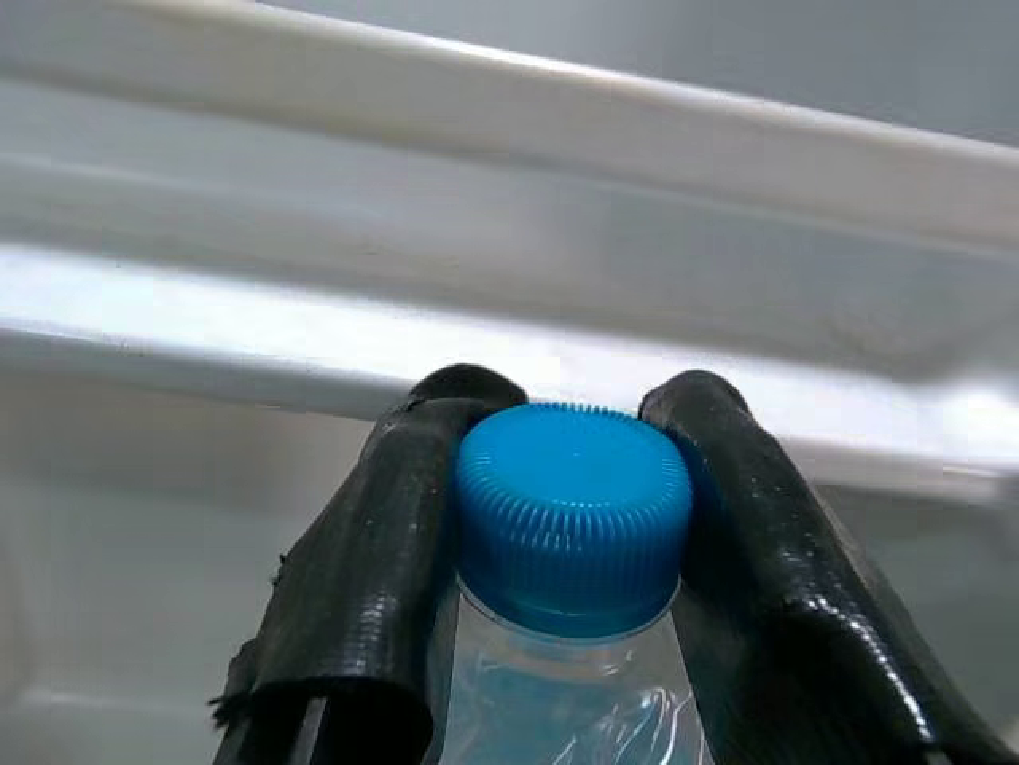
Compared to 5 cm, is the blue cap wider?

no

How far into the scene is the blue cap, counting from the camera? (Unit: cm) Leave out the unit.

6.9

